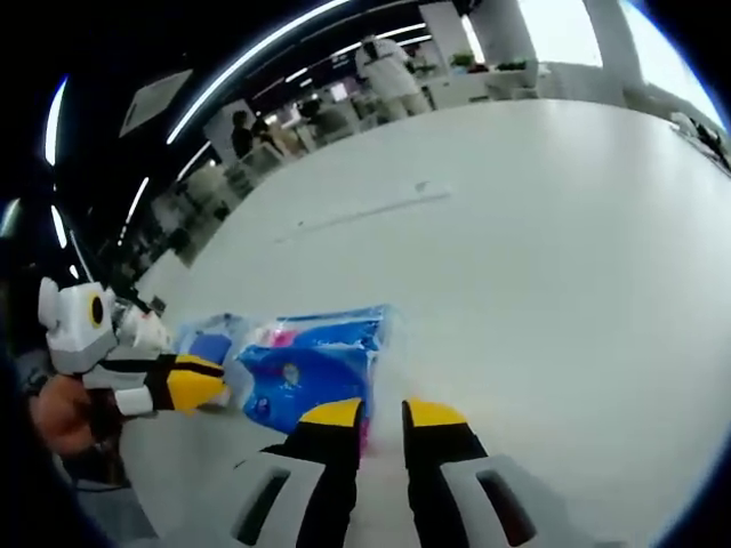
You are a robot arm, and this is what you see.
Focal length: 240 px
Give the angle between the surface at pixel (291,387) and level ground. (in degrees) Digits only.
12

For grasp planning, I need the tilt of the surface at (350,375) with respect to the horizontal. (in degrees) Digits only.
43

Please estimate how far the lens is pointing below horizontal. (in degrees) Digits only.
40

